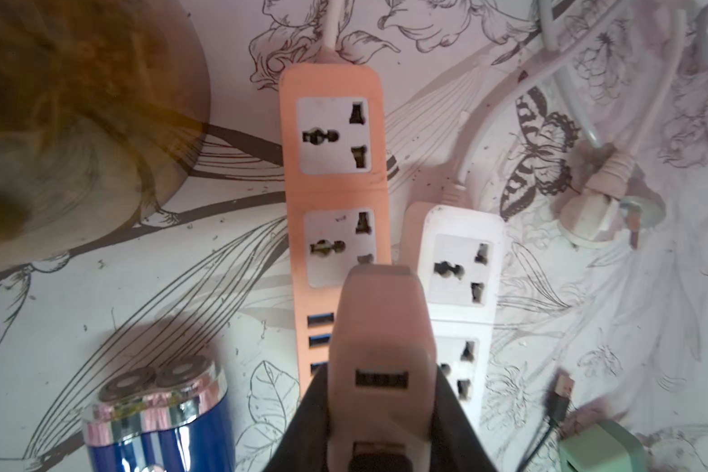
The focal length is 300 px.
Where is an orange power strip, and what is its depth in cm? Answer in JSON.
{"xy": [334, 169], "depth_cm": 14.3}
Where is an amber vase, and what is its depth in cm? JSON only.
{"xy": [59, 99], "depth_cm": 8.0}
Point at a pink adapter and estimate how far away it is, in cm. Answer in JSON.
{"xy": [380, 320], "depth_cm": 7.7}
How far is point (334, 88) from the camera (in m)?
0.14
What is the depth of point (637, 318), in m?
0.23
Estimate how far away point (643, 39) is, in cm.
21.5
